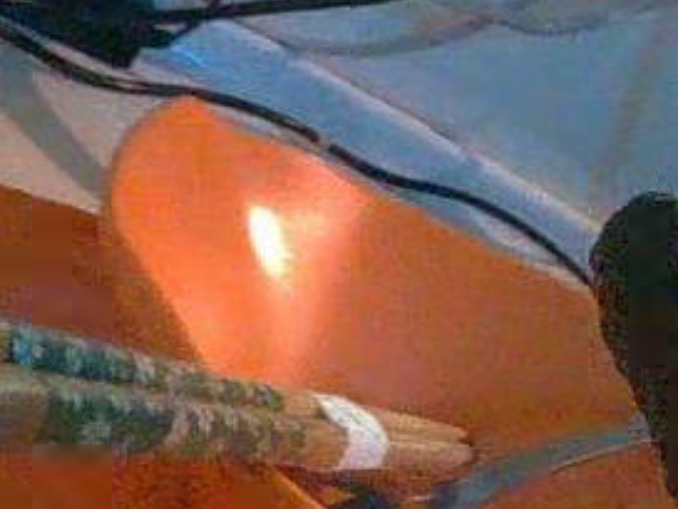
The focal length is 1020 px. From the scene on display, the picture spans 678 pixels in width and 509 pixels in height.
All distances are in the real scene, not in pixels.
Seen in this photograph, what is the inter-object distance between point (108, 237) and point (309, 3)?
27.6 centimetres

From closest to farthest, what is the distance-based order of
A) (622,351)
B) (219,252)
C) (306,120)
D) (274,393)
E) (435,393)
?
(622,351) → (274,393) → (219,252) → (435,393) → (306,120)

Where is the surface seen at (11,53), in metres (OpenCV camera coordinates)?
(-0.131, -0.081, 0.387)

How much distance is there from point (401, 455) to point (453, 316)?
102 millimetres

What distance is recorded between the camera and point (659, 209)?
0.325 ft

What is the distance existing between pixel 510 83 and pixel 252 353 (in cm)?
31.8

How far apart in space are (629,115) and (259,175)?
0.336 metres

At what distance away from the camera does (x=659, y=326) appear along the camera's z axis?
0.308 ft

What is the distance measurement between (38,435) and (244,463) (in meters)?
0.056

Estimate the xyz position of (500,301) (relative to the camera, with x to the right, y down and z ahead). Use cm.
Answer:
(4.6, 1.3, 30.3)

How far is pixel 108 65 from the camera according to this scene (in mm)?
440

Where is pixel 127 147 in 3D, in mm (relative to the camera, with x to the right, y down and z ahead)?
(-45, -23, 211)

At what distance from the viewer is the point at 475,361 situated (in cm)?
29.2

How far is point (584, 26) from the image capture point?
1.662ft

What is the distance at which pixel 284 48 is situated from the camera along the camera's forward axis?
50.0 cm

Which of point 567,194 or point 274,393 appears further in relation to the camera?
point 567,194

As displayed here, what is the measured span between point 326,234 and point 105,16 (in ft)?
0.688

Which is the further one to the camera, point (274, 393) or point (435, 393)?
point (435, 393)

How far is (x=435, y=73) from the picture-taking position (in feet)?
1.706

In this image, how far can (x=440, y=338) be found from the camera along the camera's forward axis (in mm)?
291

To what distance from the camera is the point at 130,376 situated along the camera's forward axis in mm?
101

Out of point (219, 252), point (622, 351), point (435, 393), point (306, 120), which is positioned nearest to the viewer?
point (622, 351)

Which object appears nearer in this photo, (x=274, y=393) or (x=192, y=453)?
(x=192, y=453)
